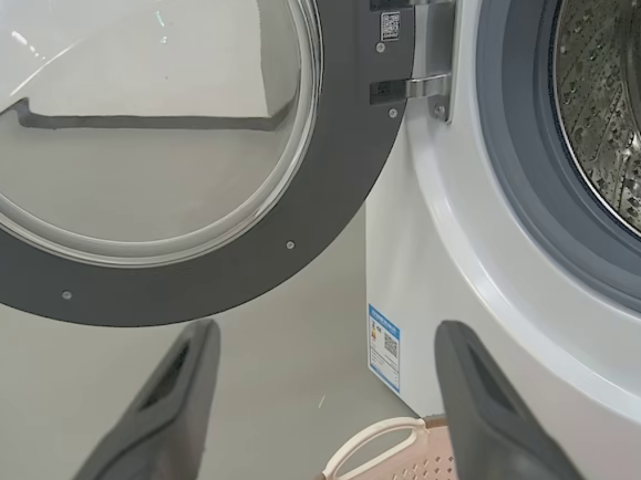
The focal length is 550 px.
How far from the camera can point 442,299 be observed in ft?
1.88

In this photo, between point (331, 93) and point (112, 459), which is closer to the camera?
point (112, 459)

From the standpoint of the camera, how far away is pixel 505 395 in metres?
0.09

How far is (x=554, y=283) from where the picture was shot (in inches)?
18.39

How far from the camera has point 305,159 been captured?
494 mm

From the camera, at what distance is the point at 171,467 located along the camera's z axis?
80 millimetres

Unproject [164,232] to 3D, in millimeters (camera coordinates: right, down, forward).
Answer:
(-136, -6, 469)

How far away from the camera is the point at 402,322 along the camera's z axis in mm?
656

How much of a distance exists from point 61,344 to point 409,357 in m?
0.62

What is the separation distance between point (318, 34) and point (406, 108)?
0.13 metres

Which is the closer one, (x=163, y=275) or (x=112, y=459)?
(x=112, y=459)

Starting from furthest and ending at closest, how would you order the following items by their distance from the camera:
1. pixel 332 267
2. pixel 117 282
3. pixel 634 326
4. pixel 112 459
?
pixel 332 267, pixel 117 282, pixel 634 326, pixel 112 459

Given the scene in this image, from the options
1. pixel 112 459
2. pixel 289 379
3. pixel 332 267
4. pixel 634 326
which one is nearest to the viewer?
pixel 112 459

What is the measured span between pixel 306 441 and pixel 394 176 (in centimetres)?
36.4

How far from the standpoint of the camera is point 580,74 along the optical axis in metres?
0.67

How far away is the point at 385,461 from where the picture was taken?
51.4 cm

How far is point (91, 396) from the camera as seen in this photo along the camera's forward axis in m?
0.81

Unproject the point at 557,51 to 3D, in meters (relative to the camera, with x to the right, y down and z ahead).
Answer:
(0.204, -0.162, 0.489)

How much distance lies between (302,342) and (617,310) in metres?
0.55

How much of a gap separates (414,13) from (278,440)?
527mm

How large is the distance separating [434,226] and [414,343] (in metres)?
0.17

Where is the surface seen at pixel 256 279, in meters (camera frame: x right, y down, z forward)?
(-0.065, 0.039, 0.534)

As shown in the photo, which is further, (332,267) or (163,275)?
(332,267)
